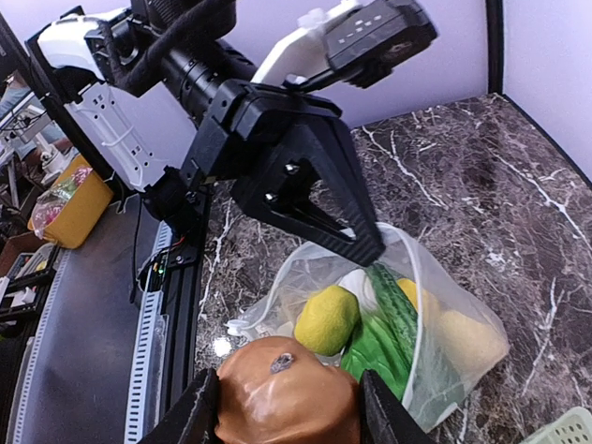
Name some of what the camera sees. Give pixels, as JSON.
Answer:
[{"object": "green cabbage", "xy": [385, 334]}]

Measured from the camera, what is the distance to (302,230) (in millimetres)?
173

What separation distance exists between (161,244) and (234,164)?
0.53m

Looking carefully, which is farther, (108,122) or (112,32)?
(108,122)

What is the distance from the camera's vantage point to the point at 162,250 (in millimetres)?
608

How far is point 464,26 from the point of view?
55.6 centimetres

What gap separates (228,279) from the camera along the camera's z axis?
0.52 m

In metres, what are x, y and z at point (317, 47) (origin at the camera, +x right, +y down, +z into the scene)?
(0.011, -0.087, 0.143)

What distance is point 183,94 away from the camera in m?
0.19

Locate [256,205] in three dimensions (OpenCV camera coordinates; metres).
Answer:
(-0.022, -0.009, 0.176)

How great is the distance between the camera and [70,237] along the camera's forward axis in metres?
0.69

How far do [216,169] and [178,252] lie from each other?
1.575 feet

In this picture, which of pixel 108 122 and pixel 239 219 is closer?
pixel 108 122

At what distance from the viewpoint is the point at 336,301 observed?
0.30 metres

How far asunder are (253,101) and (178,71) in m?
0.09

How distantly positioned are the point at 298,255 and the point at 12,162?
13.001 ft

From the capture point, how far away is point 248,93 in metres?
0.14

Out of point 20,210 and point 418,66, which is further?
point 20,210
